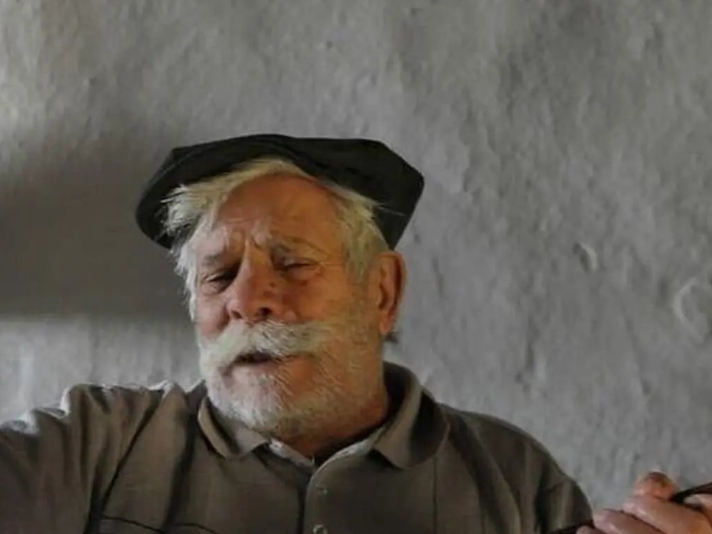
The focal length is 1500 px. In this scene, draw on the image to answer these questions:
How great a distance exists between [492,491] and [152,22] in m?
0.92

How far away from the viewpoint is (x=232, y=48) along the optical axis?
6.77 ft

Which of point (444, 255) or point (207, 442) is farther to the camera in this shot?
point (444, 255)

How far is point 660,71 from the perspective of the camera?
6.76 feet

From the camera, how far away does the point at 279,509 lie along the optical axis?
1.41 metres

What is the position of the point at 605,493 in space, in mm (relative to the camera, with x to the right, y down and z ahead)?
(319, 291, 1932)

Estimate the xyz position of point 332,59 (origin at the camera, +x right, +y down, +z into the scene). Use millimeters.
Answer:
(-32, -281, 2067)

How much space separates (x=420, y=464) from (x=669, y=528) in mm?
331

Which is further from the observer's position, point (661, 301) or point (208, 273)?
point (661, 301)

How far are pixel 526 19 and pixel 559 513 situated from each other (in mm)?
845

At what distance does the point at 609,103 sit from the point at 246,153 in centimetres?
71

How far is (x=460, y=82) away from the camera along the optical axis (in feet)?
6.76

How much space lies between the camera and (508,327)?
1.98m

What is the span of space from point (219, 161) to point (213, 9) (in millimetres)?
612

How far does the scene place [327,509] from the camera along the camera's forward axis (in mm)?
1395

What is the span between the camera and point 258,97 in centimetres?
205

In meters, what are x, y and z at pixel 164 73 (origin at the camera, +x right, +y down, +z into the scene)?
(-0.26, -0.26, 2.05)

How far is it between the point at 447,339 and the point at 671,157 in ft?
1.26

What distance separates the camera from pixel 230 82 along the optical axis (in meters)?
2.05

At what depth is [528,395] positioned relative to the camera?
6.45ft

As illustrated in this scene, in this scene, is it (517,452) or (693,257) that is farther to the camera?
(693,257)
